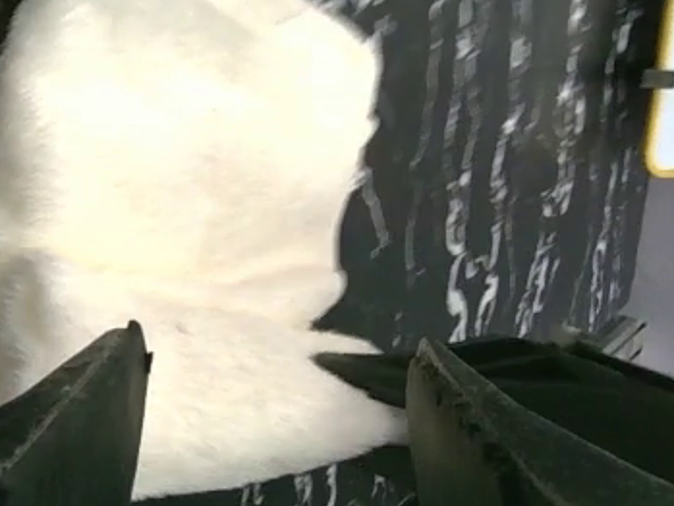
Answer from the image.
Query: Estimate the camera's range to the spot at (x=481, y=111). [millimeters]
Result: Close to 440 millimeters.
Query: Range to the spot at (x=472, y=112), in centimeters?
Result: About 42.6 centimeters.
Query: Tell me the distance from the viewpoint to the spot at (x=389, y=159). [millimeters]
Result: I'd estimate 369 millimeters.
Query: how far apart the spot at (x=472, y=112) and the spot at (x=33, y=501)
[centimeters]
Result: I'd say 36.2 centimeters.
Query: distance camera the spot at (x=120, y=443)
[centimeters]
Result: It's roughly 13.9 centimeters from the lens.
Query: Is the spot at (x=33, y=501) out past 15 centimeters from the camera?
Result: no
